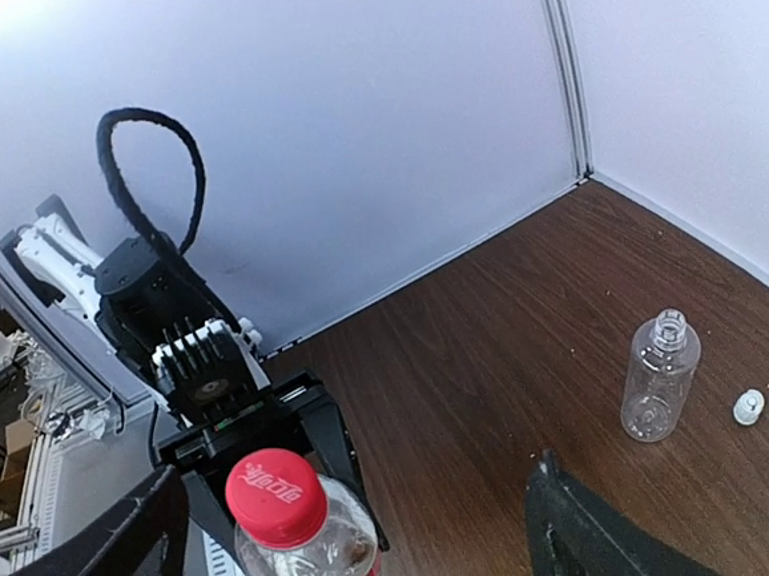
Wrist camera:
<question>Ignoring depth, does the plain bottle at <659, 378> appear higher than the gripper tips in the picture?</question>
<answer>Yes.</answer>
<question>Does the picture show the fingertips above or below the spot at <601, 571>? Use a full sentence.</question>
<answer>In the picture, the fingertips are above the spot at <601, 571>.</answer>
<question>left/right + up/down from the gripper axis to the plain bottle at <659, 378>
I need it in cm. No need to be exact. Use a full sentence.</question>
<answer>To center the plain bottle at <659, 378> on the tool axis, the gripper moves 27 cm right and 14 cm down.</answer>
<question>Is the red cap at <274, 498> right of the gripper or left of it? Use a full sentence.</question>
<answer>To reach the red cap at <274, 498>, the hand has to go left.</answer>
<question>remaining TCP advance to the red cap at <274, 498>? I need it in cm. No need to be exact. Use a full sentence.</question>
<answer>The approach depth from the fingertips to the red cap at <274, 498> is about 2 cm.</answer>
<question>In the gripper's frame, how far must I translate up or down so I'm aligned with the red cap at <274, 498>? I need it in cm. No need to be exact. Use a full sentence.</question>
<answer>The up/down offset of the red cap at <274, 498> from the tool axis, in the gripper's own frame, is 3 cm down.</answer>
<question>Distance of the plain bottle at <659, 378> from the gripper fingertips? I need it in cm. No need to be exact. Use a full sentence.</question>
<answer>The separation between the fingertips and the plain bottle at <659, 378> measures 36 cm.</answer>
